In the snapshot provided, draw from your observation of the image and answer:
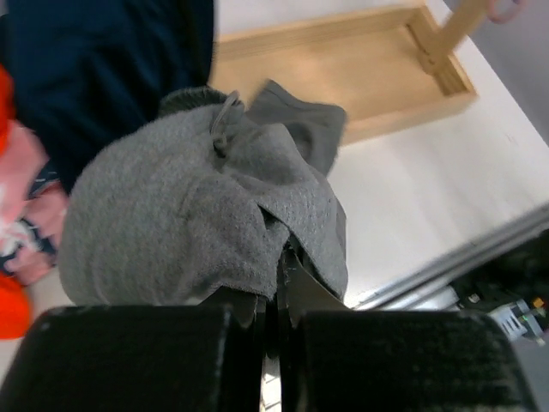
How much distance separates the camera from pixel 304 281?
9.6 centimetres

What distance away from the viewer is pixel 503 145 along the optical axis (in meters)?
0.648

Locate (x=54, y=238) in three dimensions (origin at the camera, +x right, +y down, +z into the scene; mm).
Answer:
(-283, 40, 426)

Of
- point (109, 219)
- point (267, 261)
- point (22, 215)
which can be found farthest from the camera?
point (22, 215)

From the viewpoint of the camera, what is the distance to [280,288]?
92 mm

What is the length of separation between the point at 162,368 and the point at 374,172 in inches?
23.33

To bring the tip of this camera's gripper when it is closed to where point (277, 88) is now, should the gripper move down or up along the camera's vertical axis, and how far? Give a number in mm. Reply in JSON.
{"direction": "up", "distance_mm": 225}

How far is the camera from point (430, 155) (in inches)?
24.28

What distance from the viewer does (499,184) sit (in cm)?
61.7

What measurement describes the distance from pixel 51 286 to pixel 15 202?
131 millimetres

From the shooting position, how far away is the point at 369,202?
0.570m

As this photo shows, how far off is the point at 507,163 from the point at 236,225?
70.0cm

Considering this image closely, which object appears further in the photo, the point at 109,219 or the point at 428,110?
the point at 428,110

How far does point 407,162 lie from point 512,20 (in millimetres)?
417

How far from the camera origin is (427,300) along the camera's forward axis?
0.527m

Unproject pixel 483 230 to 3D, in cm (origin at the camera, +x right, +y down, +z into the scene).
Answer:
(36.1, 4.1, 58.1)

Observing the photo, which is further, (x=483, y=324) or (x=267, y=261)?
(x=267, y=261)

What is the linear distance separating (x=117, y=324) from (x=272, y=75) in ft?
2.105

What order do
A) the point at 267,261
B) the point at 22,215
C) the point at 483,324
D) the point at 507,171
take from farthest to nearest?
the point at 507,171
the point at 22,215
the point at 267,261
the point at 483,324

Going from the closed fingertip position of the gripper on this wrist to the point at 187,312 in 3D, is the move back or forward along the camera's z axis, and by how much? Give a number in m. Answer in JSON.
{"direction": "back", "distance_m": 0.115}

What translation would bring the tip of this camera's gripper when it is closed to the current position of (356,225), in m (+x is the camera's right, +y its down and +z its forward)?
(0.133, 0.012, 0.404)

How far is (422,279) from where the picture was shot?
53.7 cm

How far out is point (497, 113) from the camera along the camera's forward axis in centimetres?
67.1

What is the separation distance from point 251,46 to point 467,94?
1.312 feet

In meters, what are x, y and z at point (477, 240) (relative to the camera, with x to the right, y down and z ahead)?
(0.345, 0.057, 0.572)

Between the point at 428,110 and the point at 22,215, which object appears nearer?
the point at 22,215

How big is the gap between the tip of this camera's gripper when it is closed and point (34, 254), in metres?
0.409
